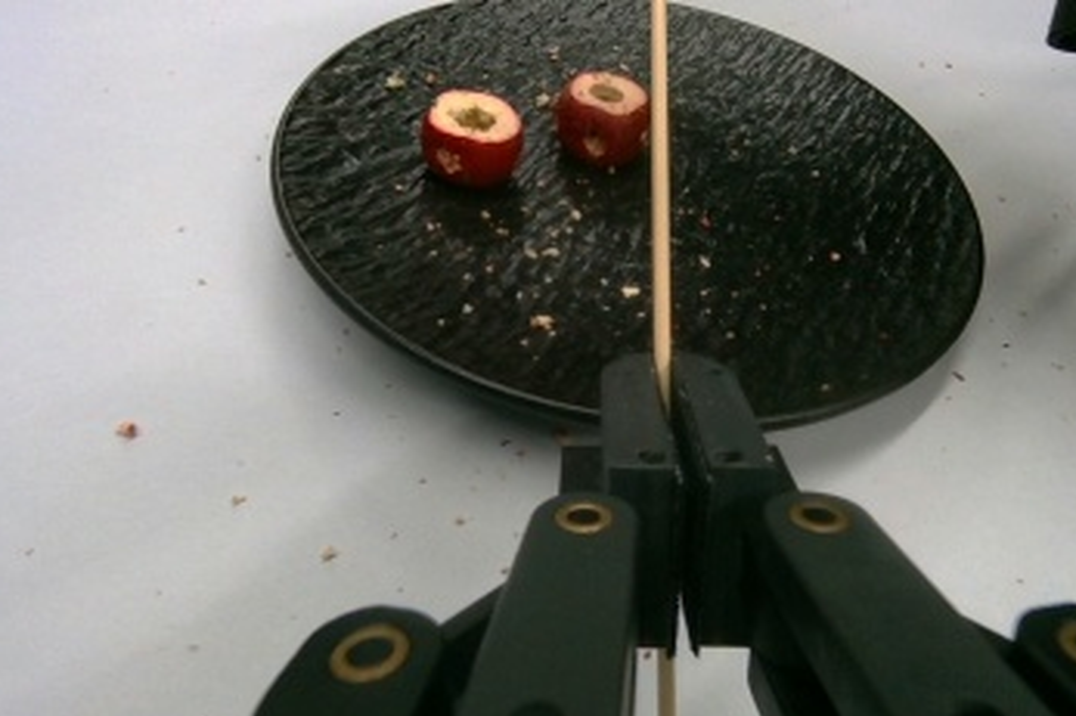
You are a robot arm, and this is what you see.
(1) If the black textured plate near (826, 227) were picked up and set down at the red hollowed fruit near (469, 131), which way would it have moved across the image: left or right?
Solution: left
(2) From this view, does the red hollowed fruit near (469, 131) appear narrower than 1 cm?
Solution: no
